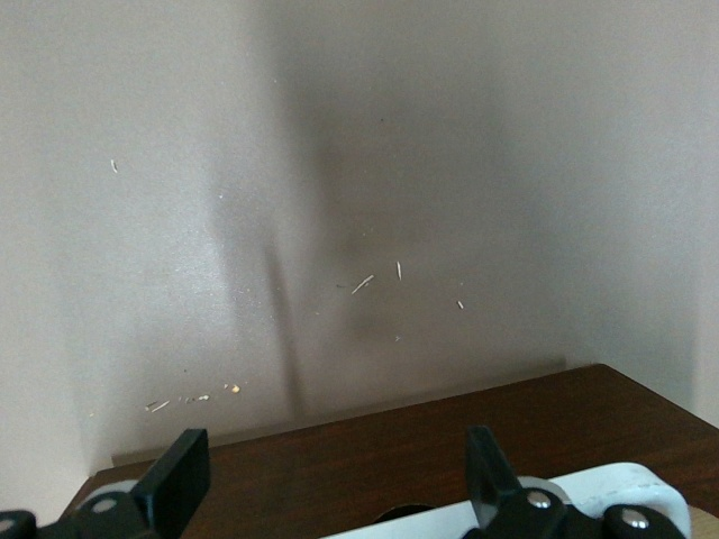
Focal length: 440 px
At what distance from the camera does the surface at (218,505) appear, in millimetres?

About 210 millimetres

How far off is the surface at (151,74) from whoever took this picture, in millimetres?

About 224 millimetres

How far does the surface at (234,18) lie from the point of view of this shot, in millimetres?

About 225 millimetres

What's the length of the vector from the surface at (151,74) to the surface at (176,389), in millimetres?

About 176 millimetres

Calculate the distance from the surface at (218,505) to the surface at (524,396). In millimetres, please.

About 185 millimetres

